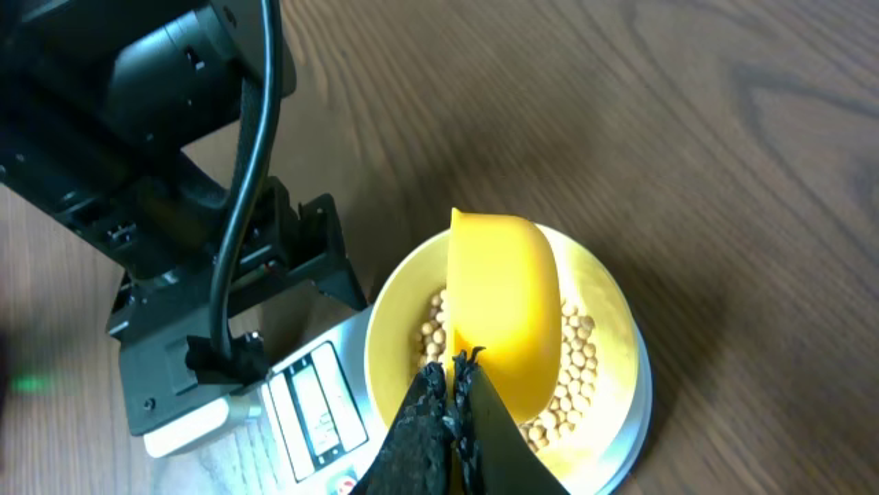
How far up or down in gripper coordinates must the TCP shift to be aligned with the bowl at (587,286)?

down 2.9 cm

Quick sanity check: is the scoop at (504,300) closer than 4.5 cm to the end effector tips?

yes

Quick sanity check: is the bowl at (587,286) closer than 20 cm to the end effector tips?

yes

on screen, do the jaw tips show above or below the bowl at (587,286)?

below

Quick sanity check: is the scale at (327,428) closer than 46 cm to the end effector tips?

yes

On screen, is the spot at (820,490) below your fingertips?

yes

